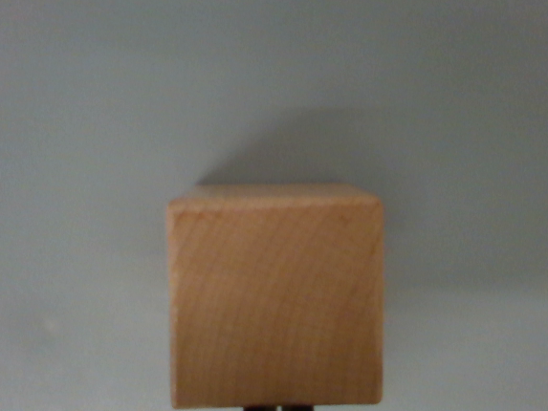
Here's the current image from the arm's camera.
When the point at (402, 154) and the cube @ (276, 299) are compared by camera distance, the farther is the point at (402, 154).
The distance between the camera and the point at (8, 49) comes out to 15.1 centimetres.
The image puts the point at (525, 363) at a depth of 16.6 centimetres.
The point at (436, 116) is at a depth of 15.6 centimetres.
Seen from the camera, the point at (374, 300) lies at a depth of 11.4 centimetres.
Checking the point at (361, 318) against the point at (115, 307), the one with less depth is the point at (361, 318).
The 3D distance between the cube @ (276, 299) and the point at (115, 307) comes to 6.4 centimetres.
